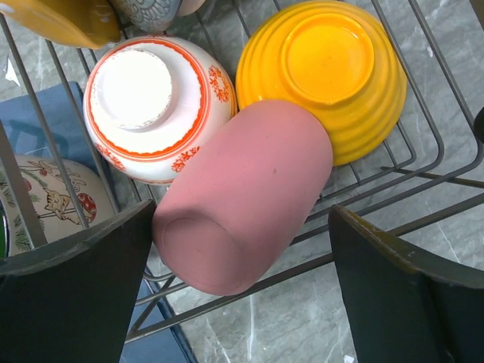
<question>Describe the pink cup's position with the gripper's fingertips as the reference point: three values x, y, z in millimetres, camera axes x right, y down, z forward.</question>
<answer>(1, -7, -18)</answer>
